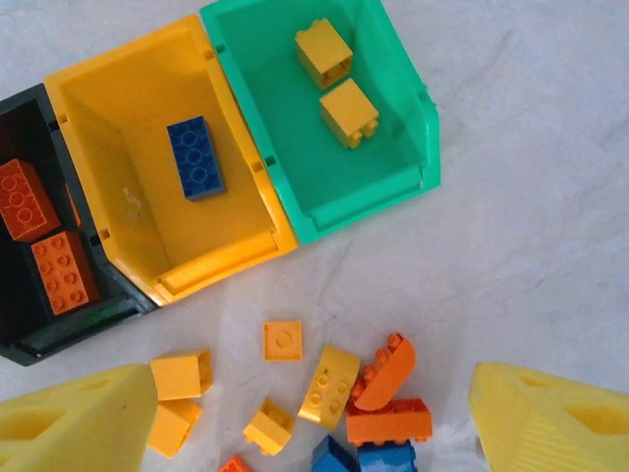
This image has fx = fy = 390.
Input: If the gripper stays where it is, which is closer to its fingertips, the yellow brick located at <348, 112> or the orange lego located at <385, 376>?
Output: the orange lego
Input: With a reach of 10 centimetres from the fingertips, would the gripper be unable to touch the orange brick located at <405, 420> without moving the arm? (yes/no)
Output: yes
